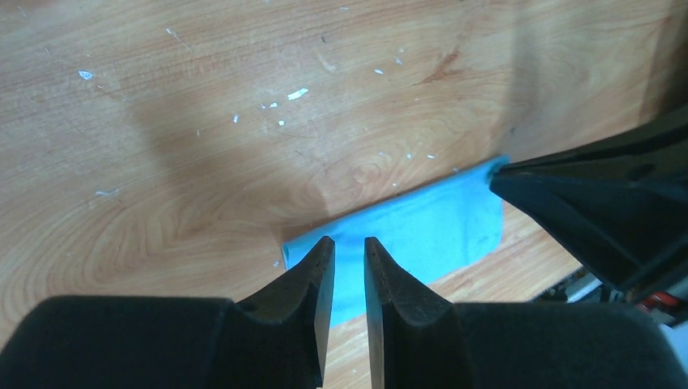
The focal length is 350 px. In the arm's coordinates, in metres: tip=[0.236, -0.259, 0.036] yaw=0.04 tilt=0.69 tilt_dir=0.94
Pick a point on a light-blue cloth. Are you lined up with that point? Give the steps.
Light-blue cloth: at (436, 226)
Where the gripper would land, going straight down: (326, 220)
Error right in the image ~ 0.068 m
Error up in the image ~ -0.016 m
Image right, in the arm's axes = (cos(yaw), sin(yaw)) = (cos(0.04), sin(0.04)) = (0.999, 0.040)
Image up, in the arm's axes = (-sin(yaw), cos(yaw)) = (-0.040, 0.999)
Move = error right * image right + error up * image up = 0.068 * (0.999, 0.040) + (-0.016) * (-0.040, 0.999) = (0.069, -0.013) m
New position = tip + move = (0.236, -0.259) + (0.069, -0.013) = (0.305, -0.272) m
Distance to move = sqrt(0.069**2 + (-0.013)**2) = 0.070 m
Lined up (within 0.02 m)? 0.070 >= 0.02, so no
